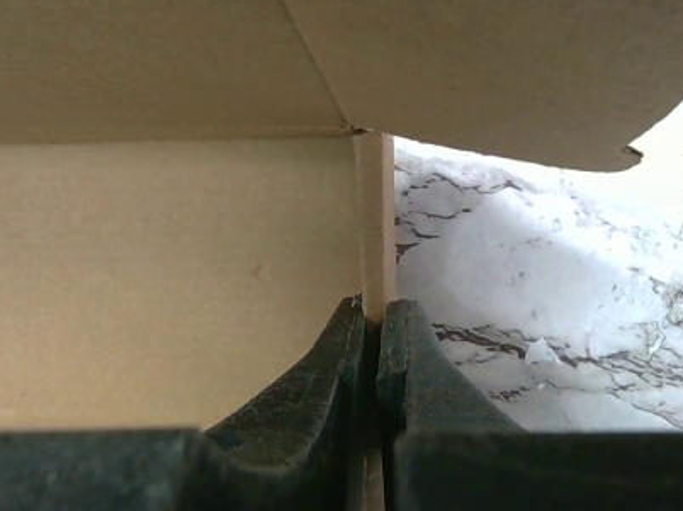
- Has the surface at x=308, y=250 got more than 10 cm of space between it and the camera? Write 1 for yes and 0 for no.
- 1
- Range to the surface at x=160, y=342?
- 19.2 cm
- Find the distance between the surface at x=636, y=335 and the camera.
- 19.0 cm
